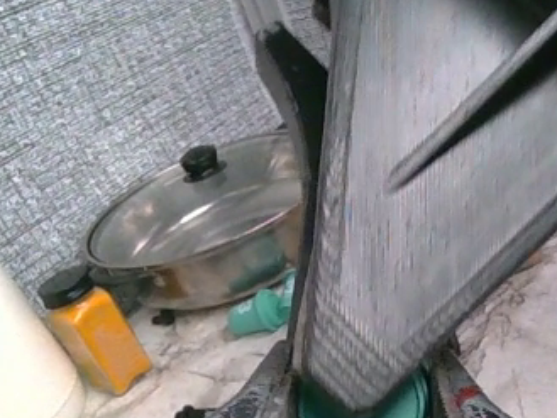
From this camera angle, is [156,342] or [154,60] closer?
[156,342]

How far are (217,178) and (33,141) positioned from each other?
18.7 centimetres

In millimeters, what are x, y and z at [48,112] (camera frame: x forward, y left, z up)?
(720, 228, 94)

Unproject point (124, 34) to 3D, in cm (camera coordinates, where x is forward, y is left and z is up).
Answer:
(78.9, 16.6, 19.0)

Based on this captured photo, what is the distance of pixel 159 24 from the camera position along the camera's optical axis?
82.5 cm

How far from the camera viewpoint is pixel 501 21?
118 millimetres

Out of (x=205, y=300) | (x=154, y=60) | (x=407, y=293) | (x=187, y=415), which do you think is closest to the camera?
(x=407, y=293)

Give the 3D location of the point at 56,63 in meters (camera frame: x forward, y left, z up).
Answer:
(0.728, 0.221, 0.145)

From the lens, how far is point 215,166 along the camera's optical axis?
0.679 meters

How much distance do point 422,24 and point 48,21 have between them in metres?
0.669

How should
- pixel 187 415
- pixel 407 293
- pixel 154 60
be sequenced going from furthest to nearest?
pixel 154 60 > pixel 187 415 > pixel 407 293

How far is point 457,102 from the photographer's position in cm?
11.3

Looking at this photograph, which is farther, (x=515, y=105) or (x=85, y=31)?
(x=85, y=31)

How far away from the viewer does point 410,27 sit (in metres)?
0.118

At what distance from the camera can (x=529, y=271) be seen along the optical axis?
0.513 meters

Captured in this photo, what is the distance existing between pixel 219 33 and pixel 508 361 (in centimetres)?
61.3

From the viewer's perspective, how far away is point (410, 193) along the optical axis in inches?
4.28

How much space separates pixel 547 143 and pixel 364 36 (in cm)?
3.7

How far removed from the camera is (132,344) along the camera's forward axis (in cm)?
57.7

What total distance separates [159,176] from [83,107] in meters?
0.104

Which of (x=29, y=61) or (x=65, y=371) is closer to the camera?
(x=65, y=371)

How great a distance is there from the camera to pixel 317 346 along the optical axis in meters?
0.103

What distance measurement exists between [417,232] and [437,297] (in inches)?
0.44
